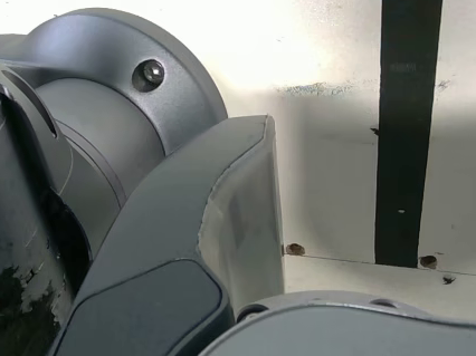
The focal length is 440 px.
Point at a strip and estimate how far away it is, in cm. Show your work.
Location: (408, 92)
Opposite edges: (380, 88), (432, 93)
Size in pixels = √((432 - 380)² + (93 - 88)²) = 52 px
Physical size ≈ 1.9 cm
Distance = focal length · physical size / size in pixels = 440 · 1.9 / 52 = 16.1 cm
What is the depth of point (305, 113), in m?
0.181
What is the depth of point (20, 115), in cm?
10.6
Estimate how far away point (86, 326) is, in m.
0.066
